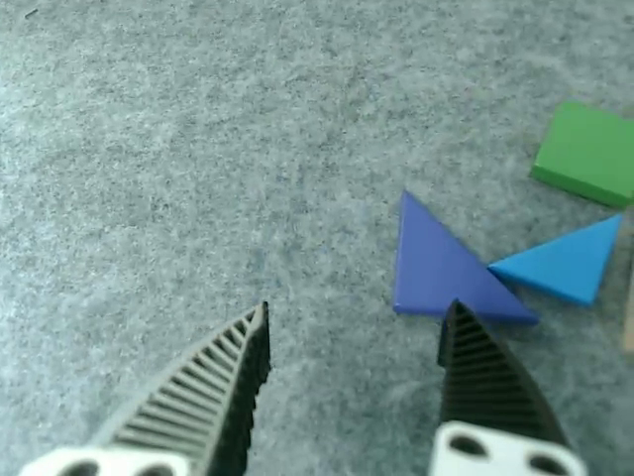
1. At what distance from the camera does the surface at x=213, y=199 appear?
Estimated at 17.6cm.
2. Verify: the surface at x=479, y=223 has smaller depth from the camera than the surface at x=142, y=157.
Yes.
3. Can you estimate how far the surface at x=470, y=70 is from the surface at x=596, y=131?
About 5.1cm.
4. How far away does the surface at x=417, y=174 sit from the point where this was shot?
Estimated at 16.5cm.
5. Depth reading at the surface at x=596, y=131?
Close to 14.8cm.
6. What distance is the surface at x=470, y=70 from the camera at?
Approximately 17.4cm.
